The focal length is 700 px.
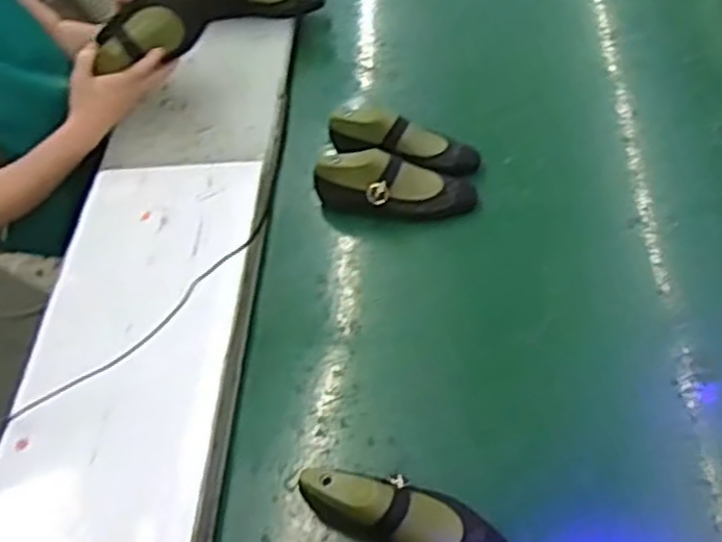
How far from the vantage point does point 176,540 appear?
0.80 m

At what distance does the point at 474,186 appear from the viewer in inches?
42.01

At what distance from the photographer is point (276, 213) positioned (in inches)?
44.31

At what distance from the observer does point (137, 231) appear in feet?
3.51

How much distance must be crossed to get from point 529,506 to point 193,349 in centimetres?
46.5

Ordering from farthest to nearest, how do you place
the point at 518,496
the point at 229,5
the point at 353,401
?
the point at 229,5 > the point at 353,401 > the point at 518,496

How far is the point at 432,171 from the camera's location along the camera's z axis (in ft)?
3.43

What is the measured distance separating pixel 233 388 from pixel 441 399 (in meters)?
0.26

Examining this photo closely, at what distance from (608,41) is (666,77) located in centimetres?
148.4

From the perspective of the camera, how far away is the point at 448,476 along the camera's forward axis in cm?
81.6

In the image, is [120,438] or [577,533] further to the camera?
[120,438]

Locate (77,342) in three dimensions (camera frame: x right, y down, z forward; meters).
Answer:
(-0.344, 0.094, 0.969)

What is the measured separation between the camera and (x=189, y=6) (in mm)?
1125

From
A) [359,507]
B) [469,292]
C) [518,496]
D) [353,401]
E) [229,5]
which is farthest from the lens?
[229,5]

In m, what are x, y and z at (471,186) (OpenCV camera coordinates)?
(0.173, -0.129, 1.059)

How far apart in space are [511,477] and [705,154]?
634 millimetres

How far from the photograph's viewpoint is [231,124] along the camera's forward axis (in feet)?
3.85

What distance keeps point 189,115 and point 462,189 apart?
0.47m

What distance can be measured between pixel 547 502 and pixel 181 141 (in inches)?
30.91

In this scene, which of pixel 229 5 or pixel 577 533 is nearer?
pixel 577 533

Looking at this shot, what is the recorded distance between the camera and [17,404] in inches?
36.75

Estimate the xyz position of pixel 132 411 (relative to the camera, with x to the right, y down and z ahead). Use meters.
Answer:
(-0.264, 0.171, 0.904)

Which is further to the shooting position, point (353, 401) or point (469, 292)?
point (469, 292)
